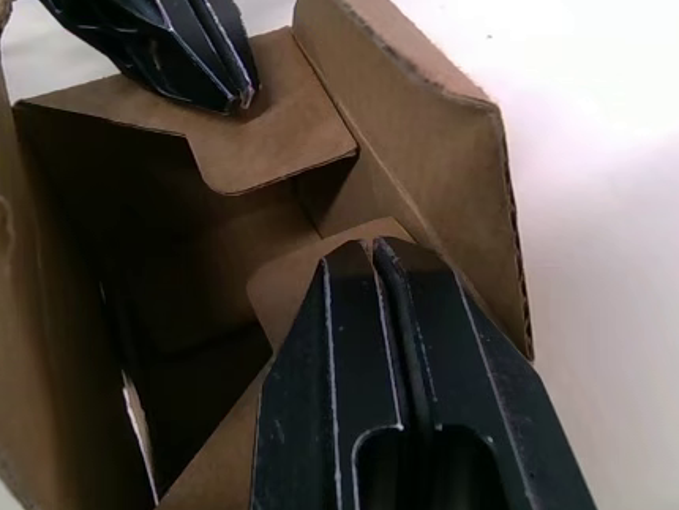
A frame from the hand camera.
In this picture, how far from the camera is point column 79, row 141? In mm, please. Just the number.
126
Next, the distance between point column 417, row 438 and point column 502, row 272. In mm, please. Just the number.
32
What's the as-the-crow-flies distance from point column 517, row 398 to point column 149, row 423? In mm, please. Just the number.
83
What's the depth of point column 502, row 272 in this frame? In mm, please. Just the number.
86
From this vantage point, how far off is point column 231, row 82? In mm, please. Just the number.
120
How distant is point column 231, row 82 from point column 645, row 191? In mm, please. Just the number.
127
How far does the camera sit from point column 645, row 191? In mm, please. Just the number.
181
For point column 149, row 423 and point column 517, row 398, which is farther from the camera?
point column 149, row 423
